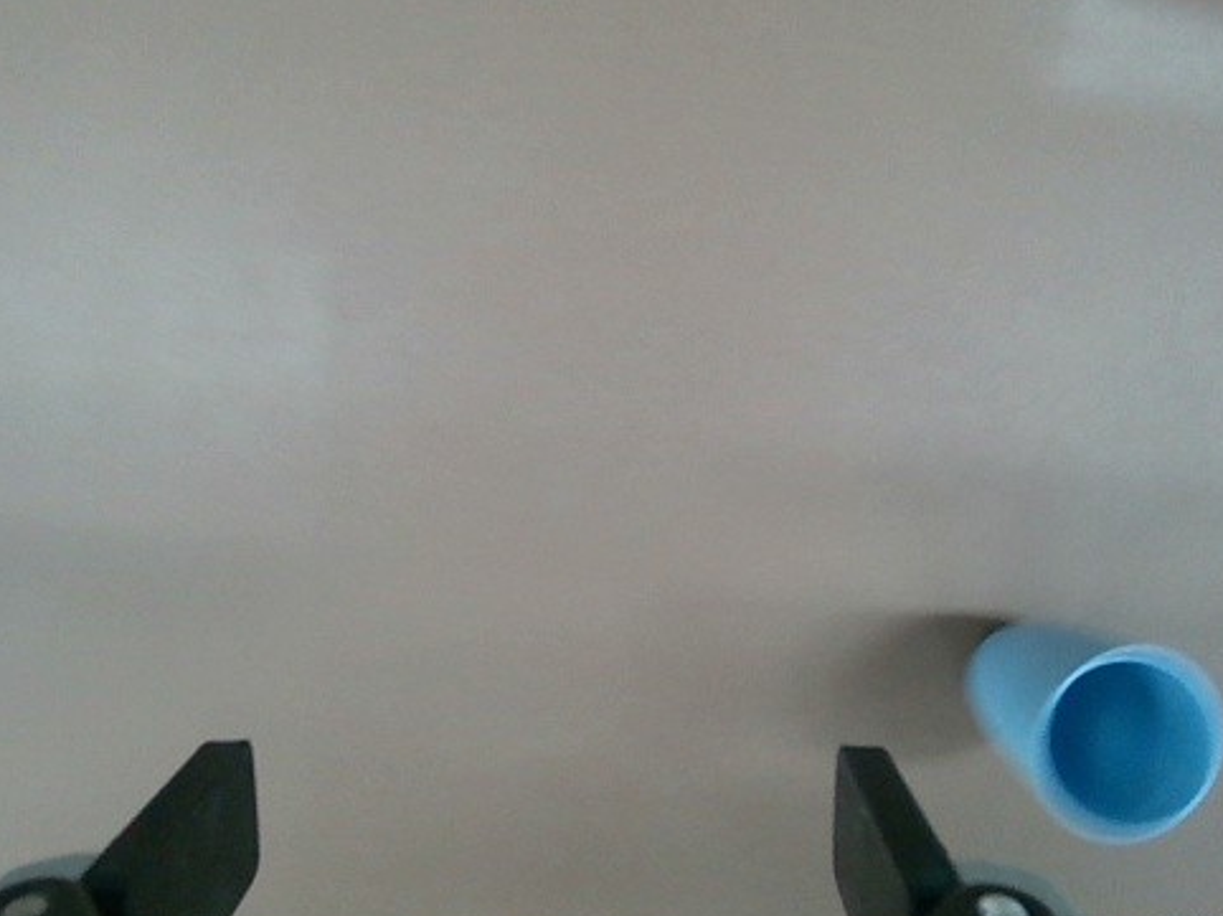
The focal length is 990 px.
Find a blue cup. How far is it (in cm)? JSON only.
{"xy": [1115, 726], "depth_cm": 43.8}
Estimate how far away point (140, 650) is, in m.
0.49
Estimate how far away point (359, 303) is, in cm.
48.4
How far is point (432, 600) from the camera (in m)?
0.49
